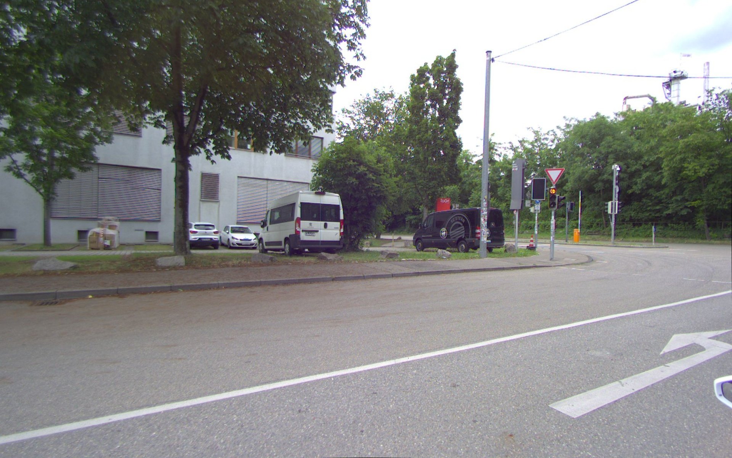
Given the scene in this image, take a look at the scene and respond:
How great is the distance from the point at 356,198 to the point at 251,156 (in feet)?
47.1

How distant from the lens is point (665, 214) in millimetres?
38628

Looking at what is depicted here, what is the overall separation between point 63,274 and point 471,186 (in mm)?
56586

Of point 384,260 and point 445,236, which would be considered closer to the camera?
point 384,260

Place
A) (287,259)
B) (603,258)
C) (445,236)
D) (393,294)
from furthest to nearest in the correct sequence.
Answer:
(445,236) → (603,258) → (287,259) → (393,294)

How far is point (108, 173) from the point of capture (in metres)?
24.1

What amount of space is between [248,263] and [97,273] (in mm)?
3807

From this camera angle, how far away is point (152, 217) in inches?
999

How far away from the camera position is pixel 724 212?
32.3m

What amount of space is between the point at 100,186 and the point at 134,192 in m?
1.83

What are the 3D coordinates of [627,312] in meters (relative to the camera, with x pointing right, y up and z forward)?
(4.65, -1.39, 6.75)

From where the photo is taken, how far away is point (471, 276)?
11.1 m

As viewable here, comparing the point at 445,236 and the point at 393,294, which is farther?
the point at 445,236

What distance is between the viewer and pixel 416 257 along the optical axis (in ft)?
49.9

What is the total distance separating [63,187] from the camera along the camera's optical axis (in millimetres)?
22938

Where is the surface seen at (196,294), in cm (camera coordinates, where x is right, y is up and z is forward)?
(-361, -125, 785)

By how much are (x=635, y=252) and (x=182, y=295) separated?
873 inches

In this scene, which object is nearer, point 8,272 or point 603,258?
point 8,272

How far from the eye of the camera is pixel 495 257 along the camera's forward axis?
16.0m

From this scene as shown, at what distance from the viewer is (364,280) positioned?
10.3 m

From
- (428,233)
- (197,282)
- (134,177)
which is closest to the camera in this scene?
(197,282)

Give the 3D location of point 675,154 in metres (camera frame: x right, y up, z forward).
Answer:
(25.35, 6.11, 31.05)

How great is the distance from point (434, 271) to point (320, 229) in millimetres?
4817
